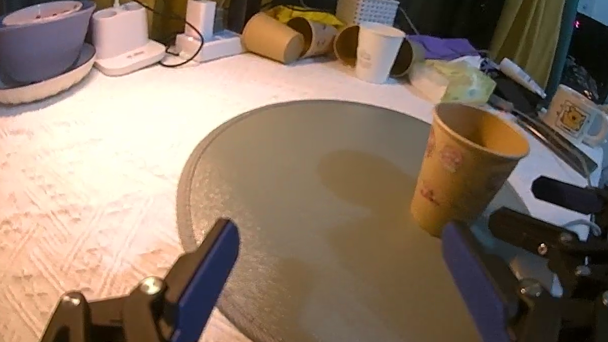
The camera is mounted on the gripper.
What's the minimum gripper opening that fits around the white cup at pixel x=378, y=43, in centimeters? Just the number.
6.1
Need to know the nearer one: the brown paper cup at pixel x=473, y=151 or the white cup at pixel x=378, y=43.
brown paper cup
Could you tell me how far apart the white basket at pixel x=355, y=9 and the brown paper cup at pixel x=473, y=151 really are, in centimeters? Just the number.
49.0
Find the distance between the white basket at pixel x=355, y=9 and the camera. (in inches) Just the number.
22.7
